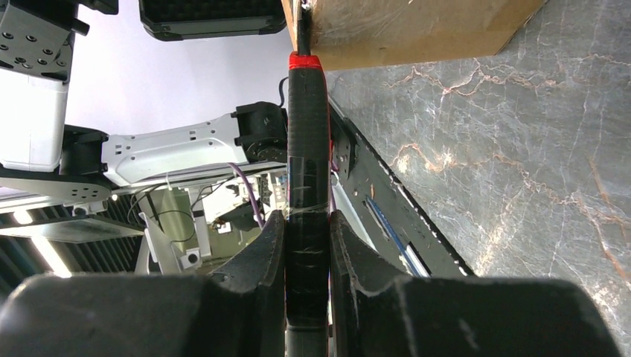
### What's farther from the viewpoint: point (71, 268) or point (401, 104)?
point (71, 268)

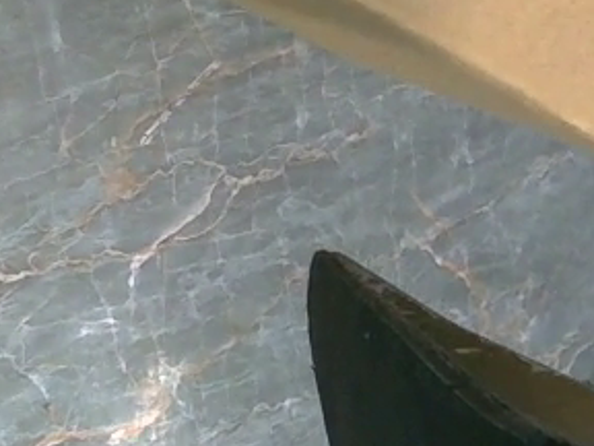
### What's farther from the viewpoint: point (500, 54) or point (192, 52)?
point (192, 52)

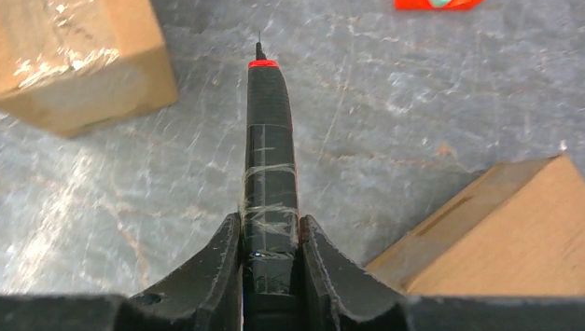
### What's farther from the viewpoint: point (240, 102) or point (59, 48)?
point (240, 102)

